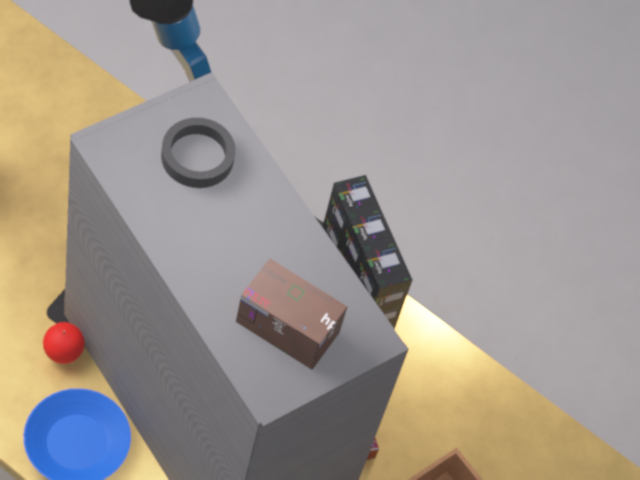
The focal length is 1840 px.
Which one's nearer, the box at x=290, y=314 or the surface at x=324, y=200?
the box at x=290, y=314

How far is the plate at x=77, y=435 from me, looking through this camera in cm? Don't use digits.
two hundred eighty-five centimetres

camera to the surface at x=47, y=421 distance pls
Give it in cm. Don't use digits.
two hundred eighty-five centimetres

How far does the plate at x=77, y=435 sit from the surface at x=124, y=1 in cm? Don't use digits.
one hundred sixty-four centimetres

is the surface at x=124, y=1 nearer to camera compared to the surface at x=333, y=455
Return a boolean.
false

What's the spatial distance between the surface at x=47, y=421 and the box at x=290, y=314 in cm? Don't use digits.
sixty-six centimetres

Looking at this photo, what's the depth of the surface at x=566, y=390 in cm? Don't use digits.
three hundred eighty-eight centimetres

